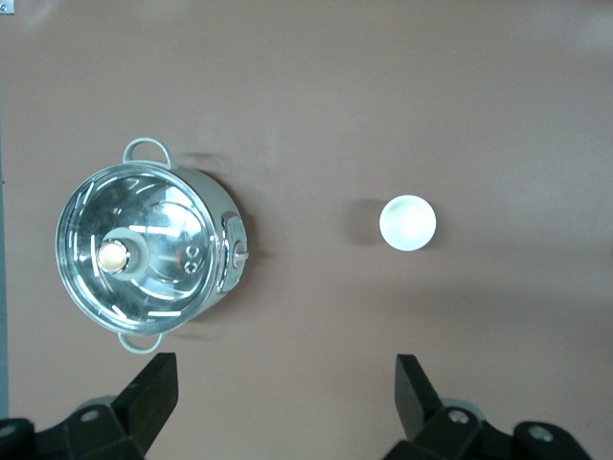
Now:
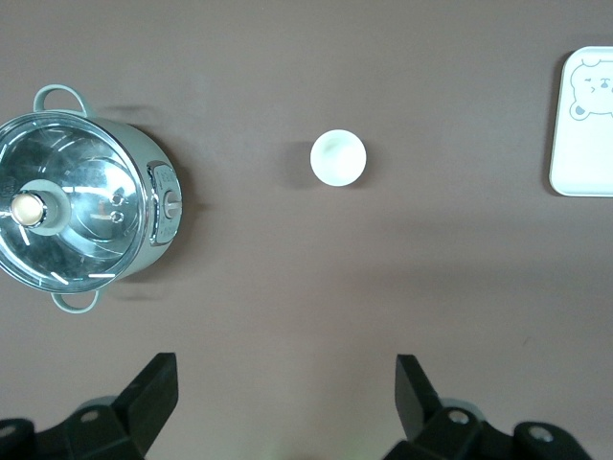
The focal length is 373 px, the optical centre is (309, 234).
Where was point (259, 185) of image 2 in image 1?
[321, 238]
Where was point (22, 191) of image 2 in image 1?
[108, 238]
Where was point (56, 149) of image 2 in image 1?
[134, 192]
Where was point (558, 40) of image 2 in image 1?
out of view
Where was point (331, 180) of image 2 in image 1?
[399, 245]
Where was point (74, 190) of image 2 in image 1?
[146, 230]
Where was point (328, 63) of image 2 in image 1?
[399, 125]
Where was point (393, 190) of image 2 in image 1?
[456, 253]
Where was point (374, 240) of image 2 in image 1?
[432, 301]
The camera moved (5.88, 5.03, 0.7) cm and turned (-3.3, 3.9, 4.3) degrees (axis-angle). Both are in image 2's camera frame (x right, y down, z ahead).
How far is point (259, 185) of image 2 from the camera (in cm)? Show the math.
In image 1: (321, 238)
Lens distortion: small
With the camera's turn undone = (321, 238) rotated by (3.3, -3.9, -4.3) degrees = (295, 217)
Disparity in x = 295 - 259 = 36 px
Pixels from centre = 295 - 309 = -14 px
Depth = (focal length * move right - pixels from centre * move ahead) / disparity = (373 * 5.88 - (-14) * 0.7) / 36 = (2193.24 - (-9.8)) / 36 = 2203.04 / 36 = 61.2 cm
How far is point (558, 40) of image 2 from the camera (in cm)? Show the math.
In image 1: out of view, so can't triangulate
Depth by eye ~ 55.6 cm
